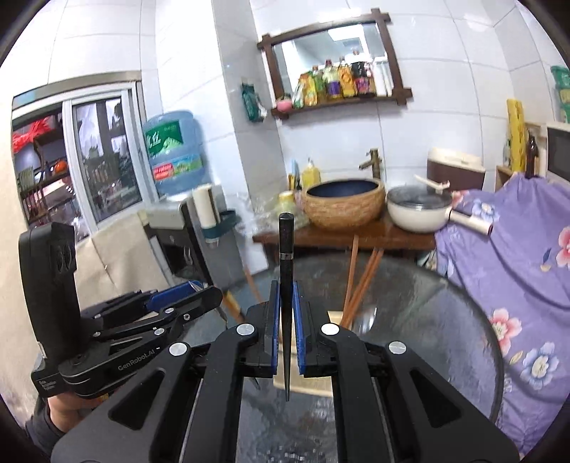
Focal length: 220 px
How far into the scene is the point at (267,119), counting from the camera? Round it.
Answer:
113 cm
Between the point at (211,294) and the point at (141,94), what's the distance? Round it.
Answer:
133 cm
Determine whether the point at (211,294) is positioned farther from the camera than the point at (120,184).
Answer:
No
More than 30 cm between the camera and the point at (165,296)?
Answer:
No
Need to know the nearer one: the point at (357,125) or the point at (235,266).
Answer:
The point at (357,125)
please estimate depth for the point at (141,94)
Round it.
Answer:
87 cm
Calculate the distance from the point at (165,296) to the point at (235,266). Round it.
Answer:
105 cm
